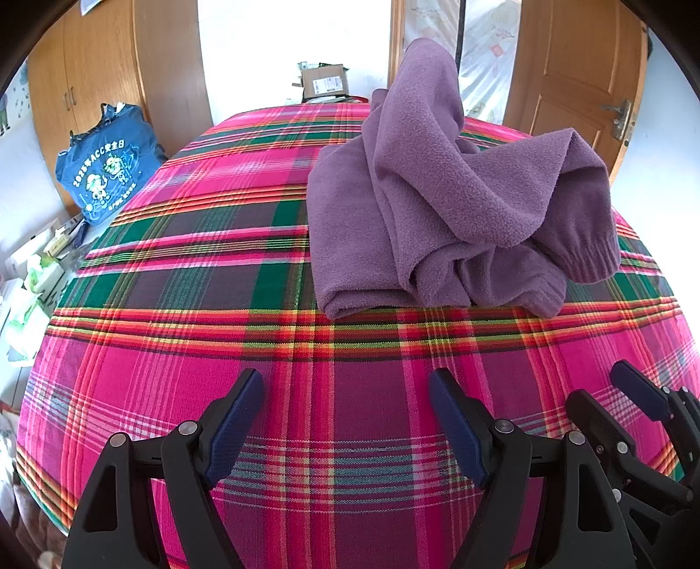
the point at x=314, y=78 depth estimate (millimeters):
902
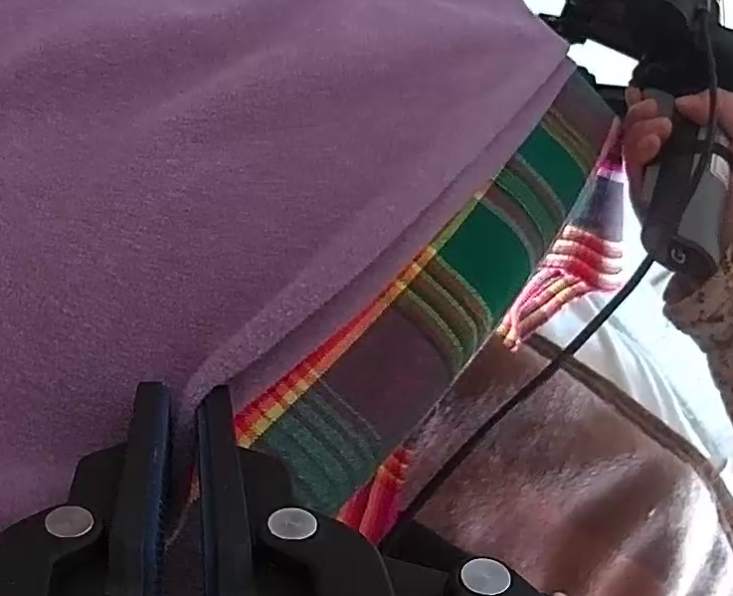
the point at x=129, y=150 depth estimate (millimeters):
145
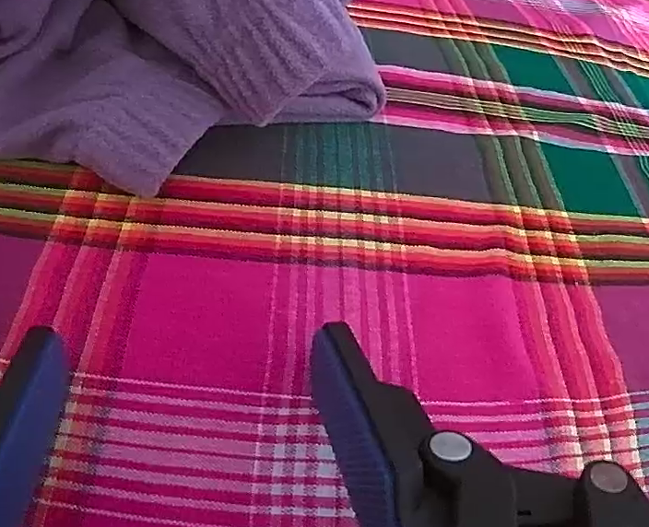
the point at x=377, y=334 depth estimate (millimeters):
143
